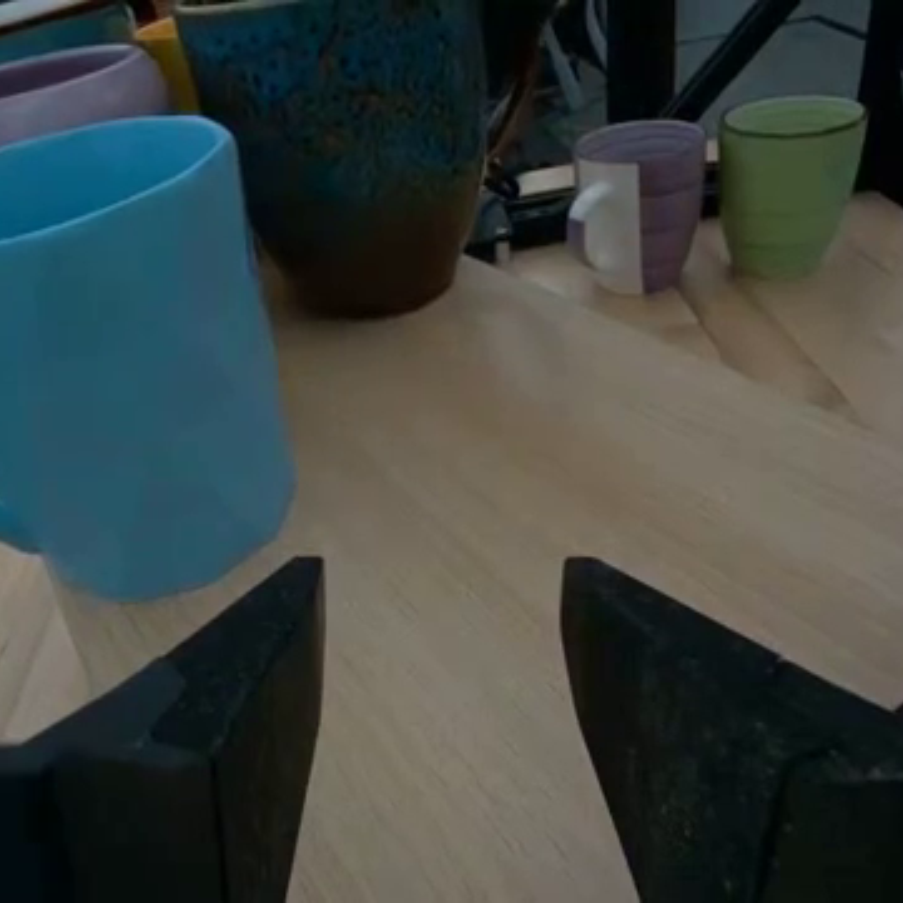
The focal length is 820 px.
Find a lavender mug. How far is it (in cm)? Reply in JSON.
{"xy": [638, 159], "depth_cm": 53.5}
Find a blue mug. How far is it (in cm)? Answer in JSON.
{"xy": [46, 267], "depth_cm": 14.8}
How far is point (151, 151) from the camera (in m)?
0.206
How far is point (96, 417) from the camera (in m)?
0.169
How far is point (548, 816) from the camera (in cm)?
13.7
